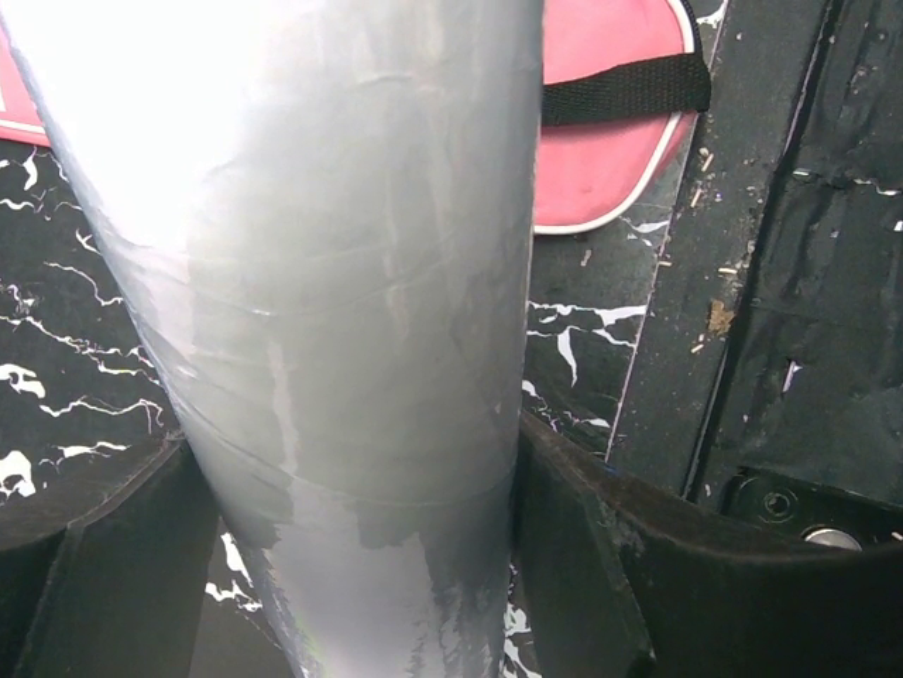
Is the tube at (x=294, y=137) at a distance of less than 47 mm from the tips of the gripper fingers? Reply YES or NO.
NO

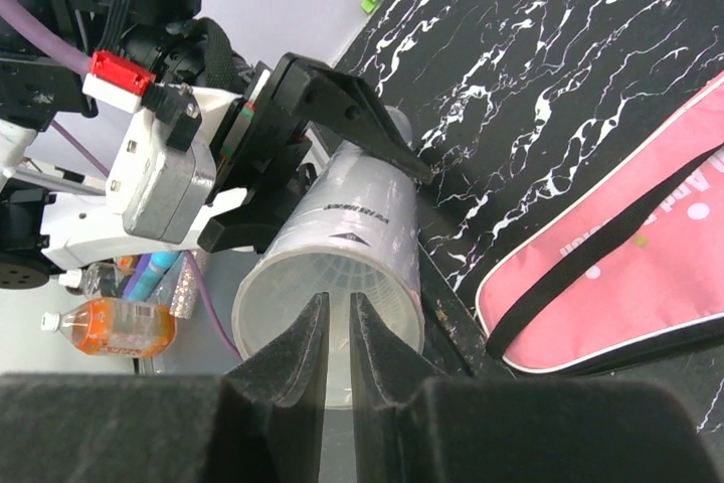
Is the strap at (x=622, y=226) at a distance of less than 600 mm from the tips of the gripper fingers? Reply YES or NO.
YES

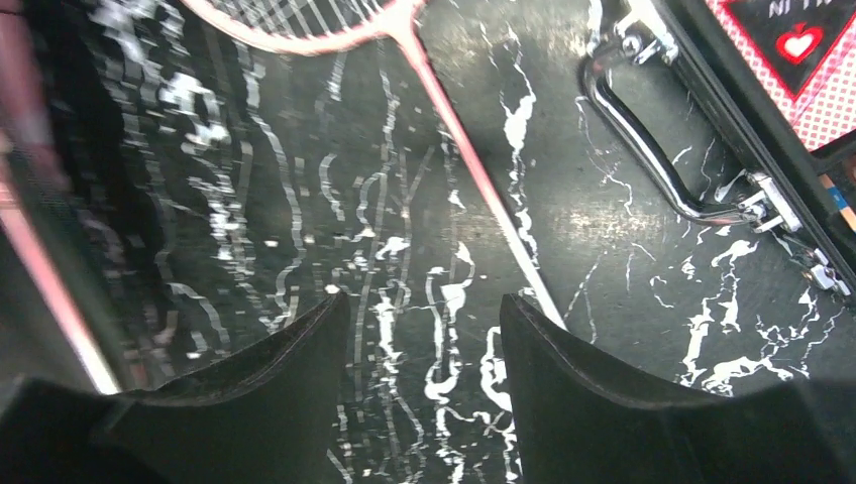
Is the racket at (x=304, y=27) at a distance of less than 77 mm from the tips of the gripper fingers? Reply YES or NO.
NO

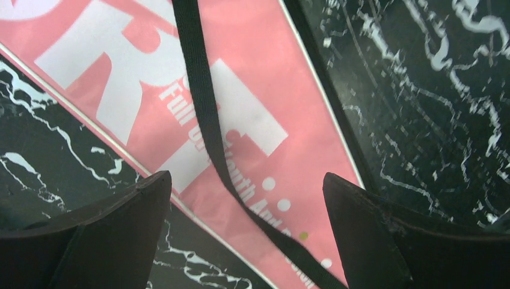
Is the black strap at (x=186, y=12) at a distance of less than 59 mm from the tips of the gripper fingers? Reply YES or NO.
NO

